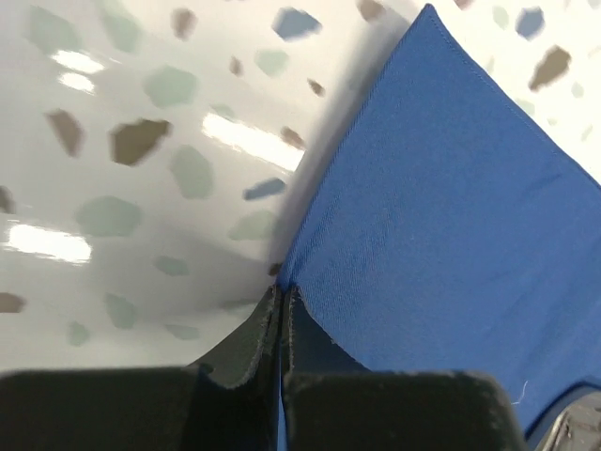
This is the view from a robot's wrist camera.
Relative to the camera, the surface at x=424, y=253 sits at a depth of 17 cm.
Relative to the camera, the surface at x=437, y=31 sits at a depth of 14 cm.
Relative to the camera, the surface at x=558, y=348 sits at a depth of 24 cm.
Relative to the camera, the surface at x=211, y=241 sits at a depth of 14 cm.
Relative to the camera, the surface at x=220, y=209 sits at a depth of 14 cm.
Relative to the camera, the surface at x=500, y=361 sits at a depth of 22 cm.
